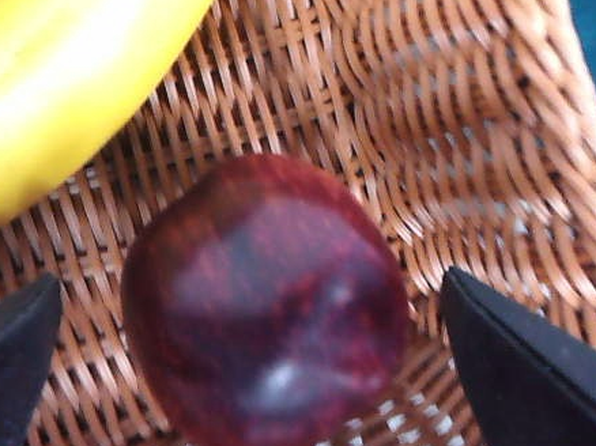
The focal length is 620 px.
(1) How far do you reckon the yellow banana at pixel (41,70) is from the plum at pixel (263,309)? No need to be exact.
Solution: 6 cm
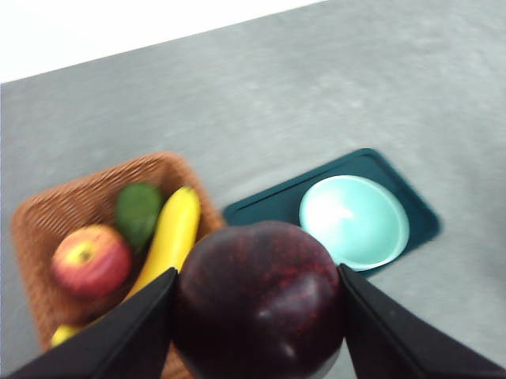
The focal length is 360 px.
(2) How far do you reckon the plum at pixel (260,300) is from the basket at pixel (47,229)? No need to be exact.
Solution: 38 cm
